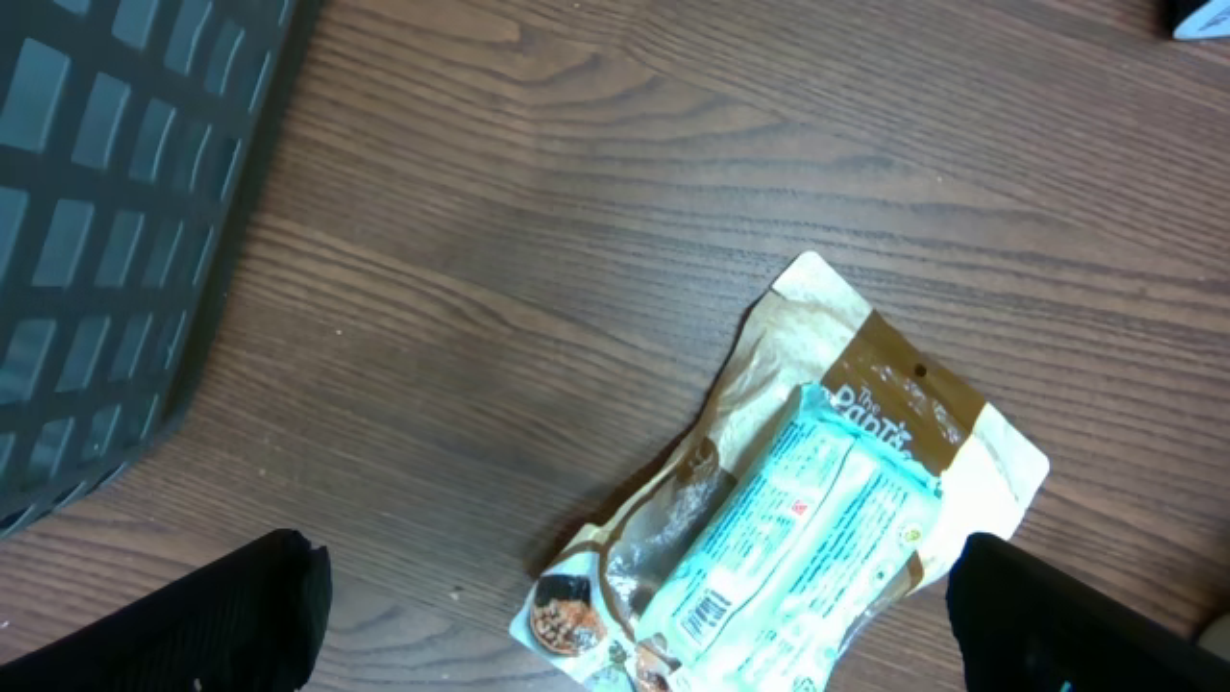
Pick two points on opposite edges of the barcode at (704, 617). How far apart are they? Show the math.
Actual span ≈ 2.2 cm
Edges: (690, 636), (721, 596)
Span in the image = sqrt((721 - 690)^2 + (636 - 596)^2) = 51 px
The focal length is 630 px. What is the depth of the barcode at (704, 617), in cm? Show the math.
Distance from the camera = focal length * actual span / span in the image = 630 * 2.2 / 51 = 27.2 cm
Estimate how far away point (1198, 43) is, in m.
0.29
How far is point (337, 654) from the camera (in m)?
0.31
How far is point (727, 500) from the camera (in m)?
0.26
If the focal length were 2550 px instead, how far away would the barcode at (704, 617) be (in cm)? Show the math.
Distance from the camera = focal length * actual span / span in the image = 2550 * 2.2 / 51 = 110.0 cm
